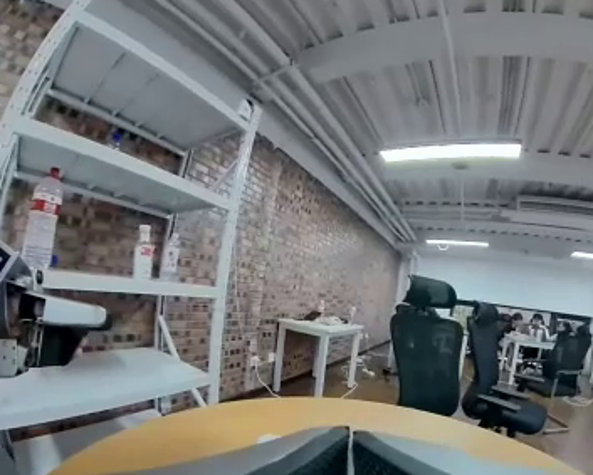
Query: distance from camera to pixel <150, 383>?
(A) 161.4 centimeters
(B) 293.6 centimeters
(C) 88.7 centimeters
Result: C
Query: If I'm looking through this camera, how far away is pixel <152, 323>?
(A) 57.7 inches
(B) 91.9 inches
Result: A
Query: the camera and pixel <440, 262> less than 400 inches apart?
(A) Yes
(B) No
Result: A
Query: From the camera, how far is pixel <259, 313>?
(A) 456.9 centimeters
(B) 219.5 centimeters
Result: B
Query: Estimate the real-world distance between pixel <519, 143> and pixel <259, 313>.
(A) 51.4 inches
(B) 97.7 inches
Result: B
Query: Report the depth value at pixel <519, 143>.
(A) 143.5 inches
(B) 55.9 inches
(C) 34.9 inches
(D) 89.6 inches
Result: B
